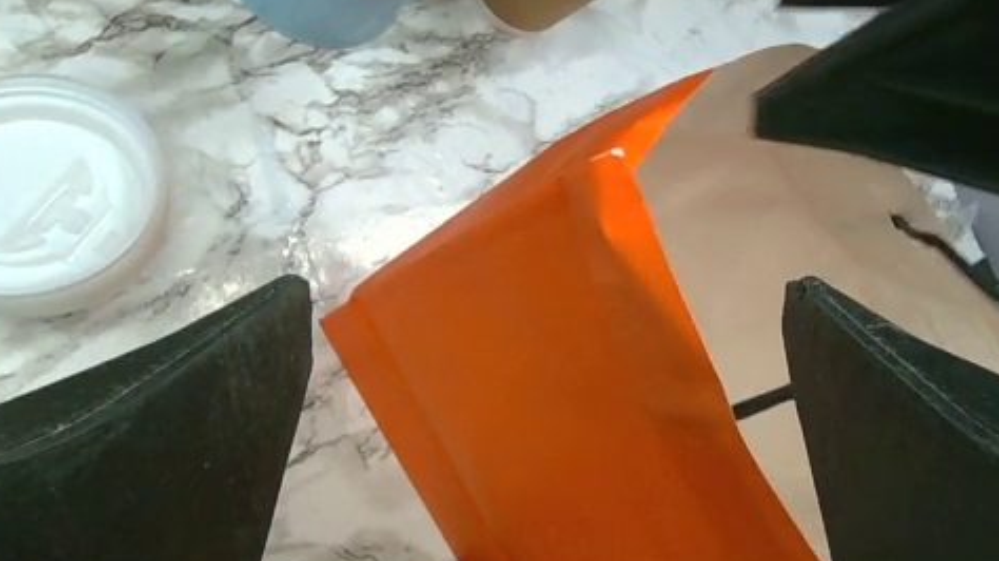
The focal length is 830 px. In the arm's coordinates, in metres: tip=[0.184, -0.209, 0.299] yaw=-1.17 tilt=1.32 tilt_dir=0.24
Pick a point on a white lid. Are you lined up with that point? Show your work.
White lid: at (32, 173)
Where the gripper would land, going straight down: (226, 444)
Offset right in the picture ≈ -0.096 m
Offset up in the picture ≈ 0.093 m
Picture right, in the arm's axes = (cos(yaw), sin(yaw)) = (cos(-1.17), sin(-1.17)) = (0.390, -0.921)
Picture up, in the arm's axes = (-sin(yaw), cos(yaw)) = (0.921, 0.390)
Move = offset right × picture right + offset up × picture up = -0.096 × (0.390, -0.921) + 0.093 × (0.921, 0.390) = (0.048, 0.125) m
Goal = tip + move = (0.184, -0.209) + (0.048, 0.125) = (0.232, -0.084) m
Length of the move = √(0.048² + 0.125²) = 0.134 m
Lined up (within 0.02 m)? 0.134 ≥ 0.02, so no
